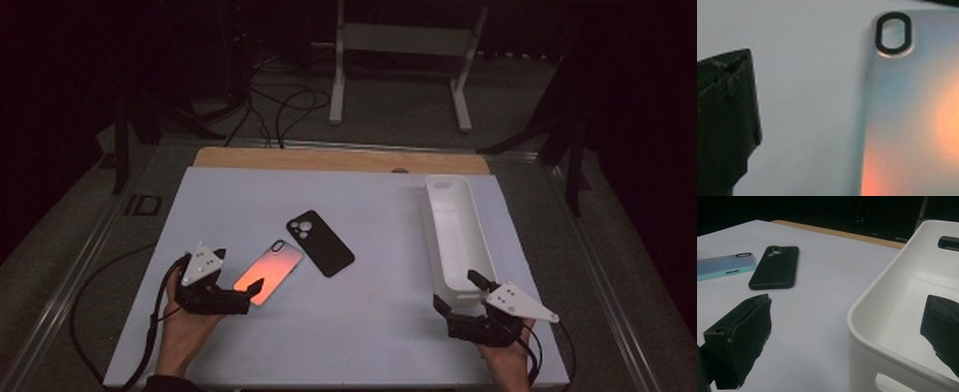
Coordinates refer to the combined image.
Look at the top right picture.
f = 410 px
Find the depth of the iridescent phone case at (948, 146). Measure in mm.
176
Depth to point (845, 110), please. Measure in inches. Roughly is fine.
8
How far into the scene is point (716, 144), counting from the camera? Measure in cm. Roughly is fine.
8
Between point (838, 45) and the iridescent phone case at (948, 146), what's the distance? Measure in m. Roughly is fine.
0.09
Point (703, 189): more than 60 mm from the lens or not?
yes
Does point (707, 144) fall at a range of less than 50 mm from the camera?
no
